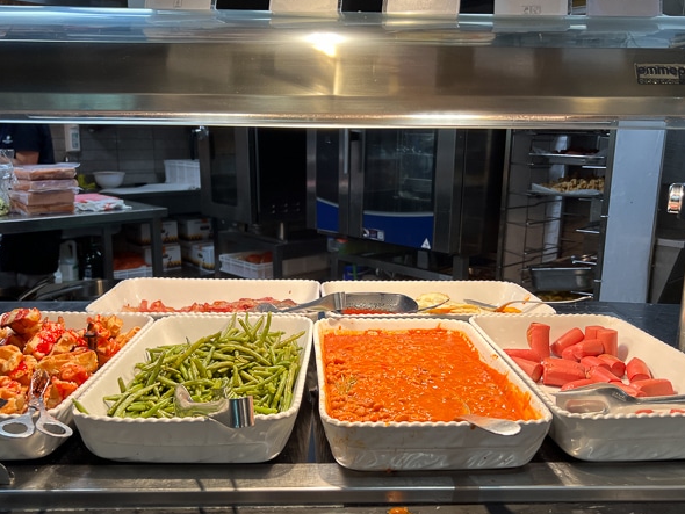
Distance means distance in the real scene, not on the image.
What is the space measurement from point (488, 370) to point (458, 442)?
0.33m

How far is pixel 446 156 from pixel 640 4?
215 cm

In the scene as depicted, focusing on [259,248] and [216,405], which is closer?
[216,405]

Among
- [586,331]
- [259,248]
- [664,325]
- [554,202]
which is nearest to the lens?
[586,331]

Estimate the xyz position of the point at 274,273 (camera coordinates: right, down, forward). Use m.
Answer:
(-0.51, 0.12, 4.51)

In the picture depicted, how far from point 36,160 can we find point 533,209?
11.2 ft

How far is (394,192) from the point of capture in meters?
3.63

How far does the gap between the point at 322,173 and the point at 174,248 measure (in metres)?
2.66

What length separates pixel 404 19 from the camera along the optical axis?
43.9 inches

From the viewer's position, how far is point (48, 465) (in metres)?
1.04

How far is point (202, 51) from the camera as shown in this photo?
1088 millimetres

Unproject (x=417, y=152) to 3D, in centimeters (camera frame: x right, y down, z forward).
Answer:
(43, -60, 350)

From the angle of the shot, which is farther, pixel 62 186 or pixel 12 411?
pixel 62 186

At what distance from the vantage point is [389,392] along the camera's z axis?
1.16m

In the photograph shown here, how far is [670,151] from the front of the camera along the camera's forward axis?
3201mm

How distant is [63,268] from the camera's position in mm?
4829

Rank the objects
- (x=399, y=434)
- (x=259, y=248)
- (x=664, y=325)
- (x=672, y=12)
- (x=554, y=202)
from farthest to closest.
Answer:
(x=259, y=248) > (x=554, y=202) > (x=672, y=12) > (x=664, y=325) > (x=399, y=434)

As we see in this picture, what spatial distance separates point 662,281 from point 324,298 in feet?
7.83

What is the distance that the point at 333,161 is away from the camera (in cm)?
390

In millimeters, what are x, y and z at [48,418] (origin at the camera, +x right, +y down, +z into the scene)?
(-484, 266, 968)

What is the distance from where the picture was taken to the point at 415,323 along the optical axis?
5.11ft

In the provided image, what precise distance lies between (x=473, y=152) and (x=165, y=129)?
4490mm
